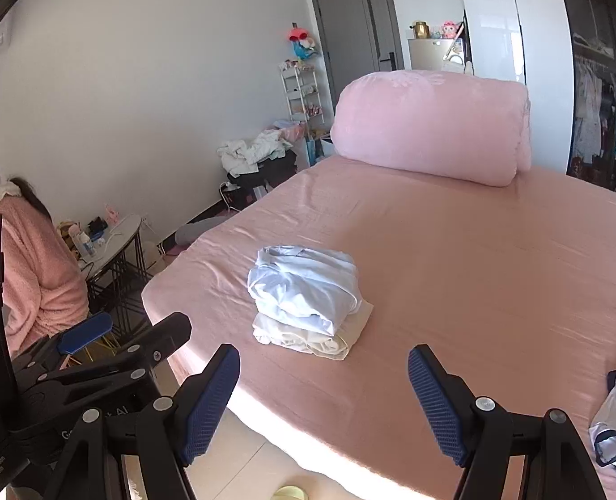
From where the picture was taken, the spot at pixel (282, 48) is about 2119 millimeters away.
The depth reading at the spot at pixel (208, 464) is 635 millimeters.
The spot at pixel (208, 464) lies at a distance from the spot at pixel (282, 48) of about 3002 millimeters.
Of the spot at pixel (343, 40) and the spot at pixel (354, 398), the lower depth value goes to the spot at pixel (354, 398).
